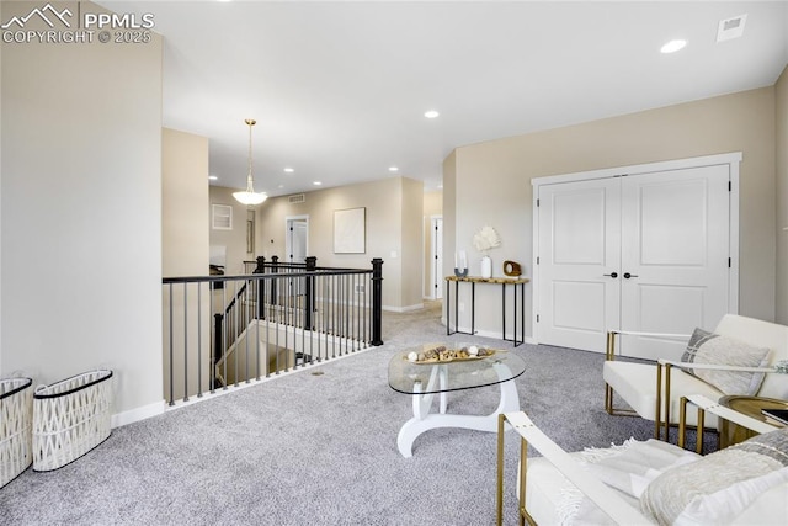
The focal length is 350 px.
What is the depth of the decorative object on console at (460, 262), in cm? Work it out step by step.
Opposite edges: (460, 250), (463, 277)
Actual size ≈ 38.1 cm
Apparent size = √((463 − 460)² + (277 − 250)²) = 27 px
Depth = focal length × actual size / apparent size = 350 × 38.1 / 27 = 493.9 cm
